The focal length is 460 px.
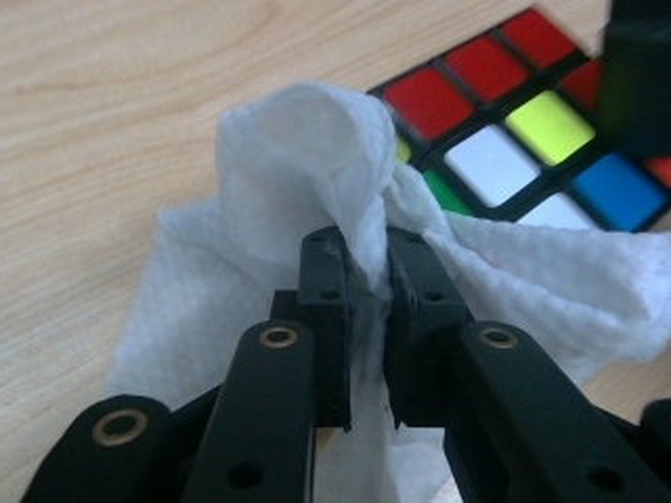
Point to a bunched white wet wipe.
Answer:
[336,189]

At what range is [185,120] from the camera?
0.491 feet

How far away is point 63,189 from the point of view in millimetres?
133

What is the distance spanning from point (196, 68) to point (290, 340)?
0.434 feet

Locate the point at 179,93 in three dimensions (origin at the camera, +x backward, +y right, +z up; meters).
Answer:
(-0.154, -0.054, 0.054)

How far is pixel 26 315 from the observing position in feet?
0.383

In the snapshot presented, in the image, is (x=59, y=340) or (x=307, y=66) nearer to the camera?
(x=59, y=340)

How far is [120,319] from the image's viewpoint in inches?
4.70

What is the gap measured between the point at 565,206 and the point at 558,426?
0.056 meters

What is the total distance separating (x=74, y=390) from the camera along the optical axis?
0.111 meters

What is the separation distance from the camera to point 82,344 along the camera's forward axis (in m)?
0.116

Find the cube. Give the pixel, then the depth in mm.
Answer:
[529,135], 94 mm

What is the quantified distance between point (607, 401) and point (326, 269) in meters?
0.109

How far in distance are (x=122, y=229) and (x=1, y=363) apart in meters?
0.046

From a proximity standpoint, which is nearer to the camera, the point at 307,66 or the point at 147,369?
the point at 147,369

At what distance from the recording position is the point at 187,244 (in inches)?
4.54

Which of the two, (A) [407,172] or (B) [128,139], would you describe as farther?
(B) [128,139]

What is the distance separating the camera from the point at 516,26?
0.106m

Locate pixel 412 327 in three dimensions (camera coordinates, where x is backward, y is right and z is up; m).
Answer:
(-0.064, 0.011, -0.011)
